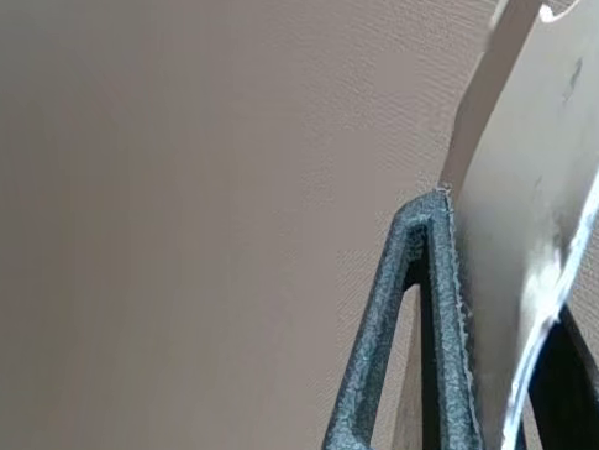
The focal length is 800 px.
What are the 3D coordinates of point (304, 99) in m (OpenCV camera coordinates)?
(0.003, -0.045, 0.295)

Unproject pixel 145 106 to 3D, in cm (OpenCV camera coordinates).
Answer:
(-7.4, -5.8, 41.2)

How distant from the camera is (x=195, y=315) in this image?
1.341 ft

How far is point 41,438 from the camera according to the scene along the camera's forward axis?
73.5 centimetres

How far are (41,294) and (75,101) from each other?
8.03 inches

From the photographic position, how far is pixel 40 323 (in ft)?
2.174

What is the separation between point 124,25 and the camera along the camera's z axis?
41.6 cm

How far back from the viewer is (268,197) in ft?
1.077

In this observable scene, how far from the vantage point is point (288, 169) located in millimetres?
312

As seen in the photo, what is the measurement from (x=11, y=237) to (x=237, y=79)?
0.415 m

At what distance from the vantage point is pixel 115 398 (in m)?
0.539

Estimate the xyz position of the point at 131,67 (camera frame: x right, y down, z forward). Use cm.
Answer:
(-8.2, -7.8, 41.7)

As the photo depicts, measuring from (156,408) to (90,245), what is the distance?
0.113 metres

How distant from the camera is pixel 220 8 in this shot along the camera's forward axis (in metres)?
0.332

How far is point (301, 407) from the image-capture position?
341mm
